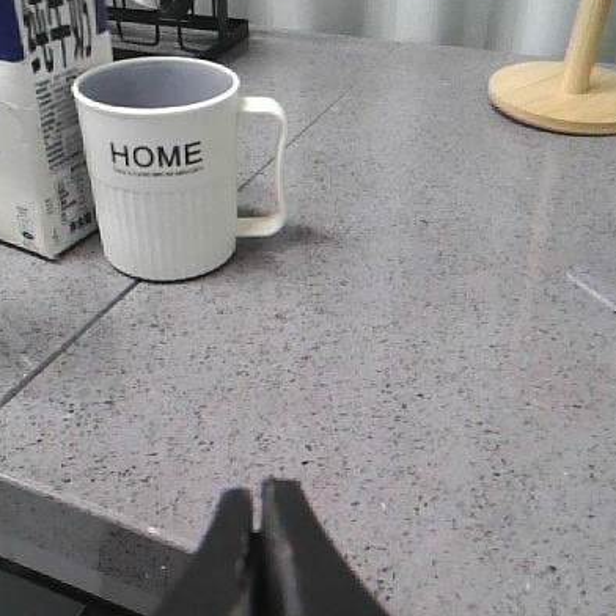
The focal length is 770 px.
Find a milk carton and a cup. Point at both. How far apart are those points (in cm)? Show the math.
Milk carton: at (8, 132), depth ≈ 38.9 cm
Cup: at (159, 115), depth ≈ 35.6 cm
Offset across the image ≈ 7.9 cm
Depth offset = 38.9 - 35.6 = 3.3 cm
Distance = √(offset across the image² + depth offset²) = √(7.9² + 3.3²) = 8.6 cm
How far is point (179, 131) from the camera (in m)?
0.363
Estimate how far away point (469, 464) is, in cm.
30.8
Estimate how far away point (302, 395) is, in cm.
34.2
